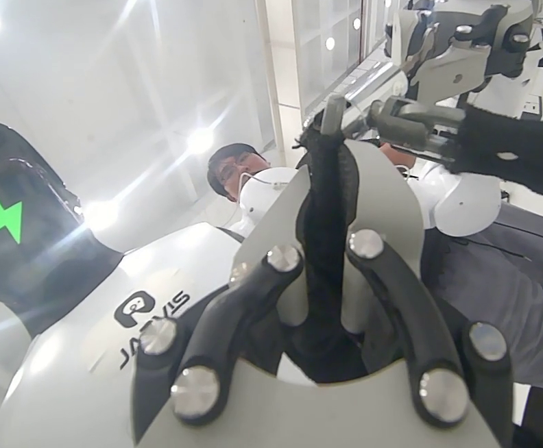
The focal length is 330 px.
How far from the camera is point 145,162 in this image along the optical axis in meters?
4.519

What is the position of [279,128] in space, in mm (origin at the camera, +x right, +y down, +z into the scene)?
(141, -1712, 5841)

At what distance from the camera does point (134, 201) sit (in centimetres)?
460.9

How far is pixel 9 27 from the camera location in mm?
3120

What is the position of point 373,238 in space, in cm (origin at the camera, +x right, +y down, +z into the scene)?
(2.7, 0.4, 8.7)

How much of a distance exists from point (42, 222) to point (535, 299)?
869 mm

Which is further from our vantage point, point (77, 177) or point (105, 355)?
point (77, 177)

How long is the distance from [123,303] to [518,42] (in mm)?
363

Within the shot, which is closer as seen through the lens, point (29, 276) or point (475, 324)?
point (475, 324)

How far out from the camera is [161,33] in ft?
13.112

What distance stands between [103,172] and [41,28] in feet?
5.415

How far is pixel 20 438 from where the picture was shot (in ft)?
0.989

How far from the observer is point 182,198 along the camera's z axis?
507.3 cm

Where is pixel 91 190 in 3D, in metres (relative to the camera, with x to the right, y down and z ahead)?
(-2.136, -0.413, 4.222)

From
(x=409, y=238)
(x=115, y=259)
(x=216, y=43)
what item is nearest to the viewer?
(x=409, y=238)

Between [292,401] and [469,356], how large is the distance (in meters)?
0.037

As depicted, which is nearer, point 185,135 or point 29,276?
point 29,276

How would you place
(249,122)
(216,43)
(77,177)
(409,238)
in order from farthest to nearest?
1. (249,122)
2. (216,43)
3. (77,177)
4. (409,238)

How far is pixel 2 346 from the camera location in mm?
3632

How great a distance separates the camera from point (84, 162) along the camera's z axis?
4.052 m

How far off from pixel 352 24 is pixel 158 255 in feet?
23.085

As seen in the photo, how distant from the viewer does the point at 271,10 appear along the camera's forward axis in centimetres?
479.4
